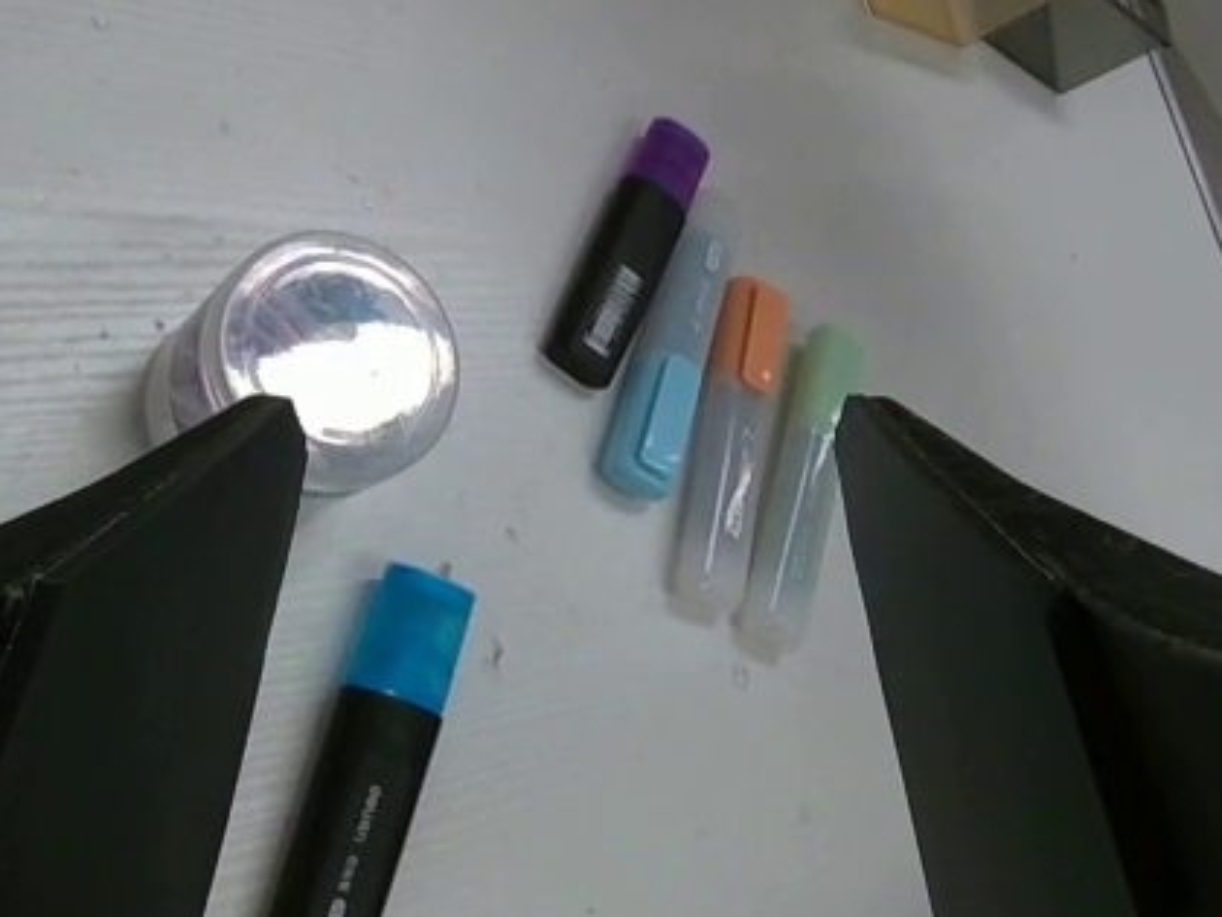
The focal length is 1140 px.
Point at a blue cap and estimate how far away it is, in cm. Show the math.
Position in the image: (405, 656)
Edges: (393, 697), (432, 575)
Size in pixels = sqrt((432 - 393)^2 + (697 - 575)^2) = 128 px
Physical size: about 3.1 cm
Depth = focal length * physical size / size in pixels = 1140 * 3.1 / 128 = 27.6 cm
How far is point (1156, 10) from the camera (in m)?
0.601
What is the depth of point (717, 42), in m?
0.459
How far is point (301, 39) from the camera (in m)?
0.338
